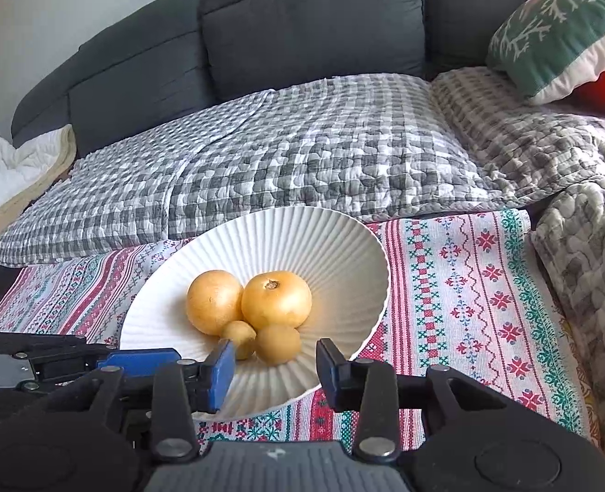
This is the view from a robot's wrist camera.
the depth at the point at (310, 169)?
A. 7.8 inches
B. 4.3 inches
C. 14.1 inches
C. 14.1 inches
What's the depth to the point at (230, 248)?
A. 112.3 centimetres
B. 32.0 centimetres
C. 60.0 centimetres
B. 32.0 centimetres
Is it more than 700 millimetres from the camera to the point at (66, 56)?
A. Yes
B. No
A. Yes
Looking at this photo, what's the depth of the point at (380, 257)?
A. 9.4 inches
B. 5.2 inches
A. 9.4 inches
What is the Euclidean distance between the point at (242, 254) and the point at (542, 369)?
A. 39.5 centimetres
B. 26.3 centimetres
B. 26.3 centimetres
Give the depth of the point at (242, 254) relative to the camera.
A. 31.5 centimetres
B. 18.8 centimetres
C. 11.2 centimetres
A. 31.5 centimetres
